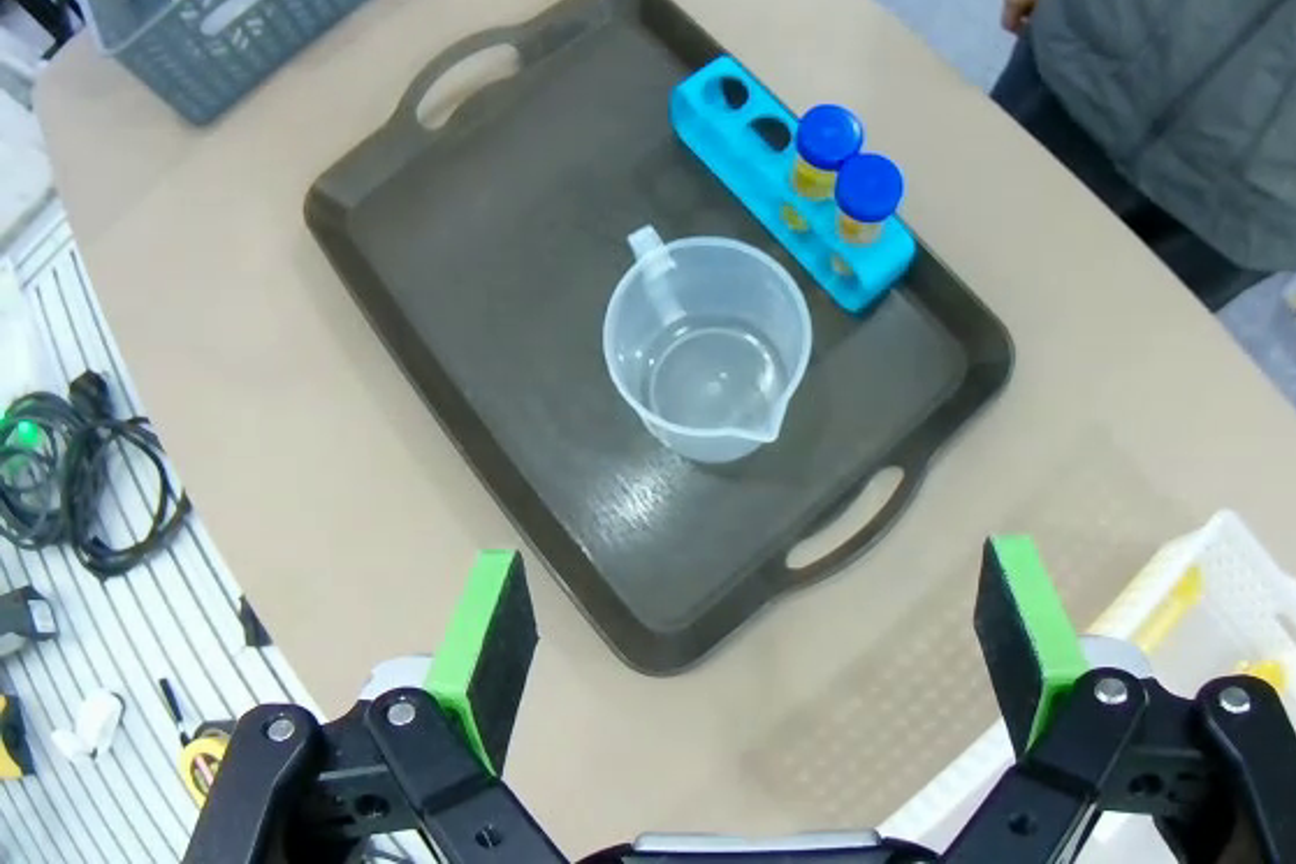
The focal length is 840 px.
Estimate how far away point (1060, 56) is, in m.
0.665
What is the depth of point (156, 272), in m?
0.521
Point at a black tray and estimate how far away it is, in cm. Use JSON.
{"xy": [471, 232], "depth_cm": 52.2}
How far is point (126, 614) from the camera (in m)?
0.567
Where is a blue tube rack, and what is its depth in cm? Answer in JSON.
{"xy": [729, 121], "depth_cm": 48.1}
